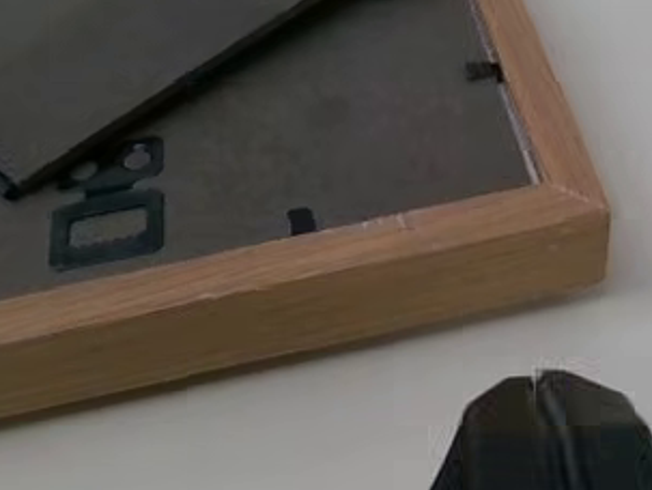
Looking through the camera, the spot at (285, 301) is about 5.5 in away.
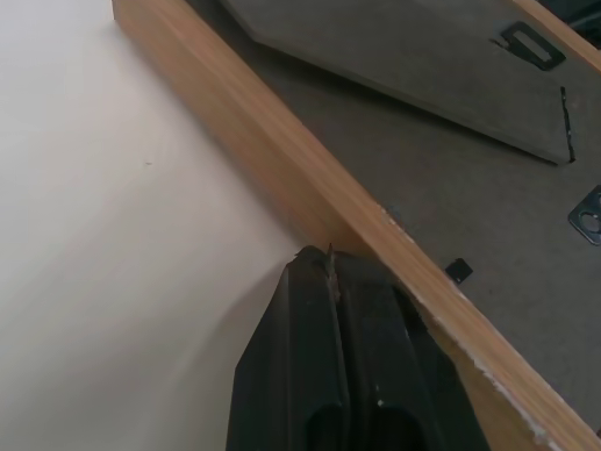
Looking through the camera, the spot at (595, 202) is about 5.1 in away.
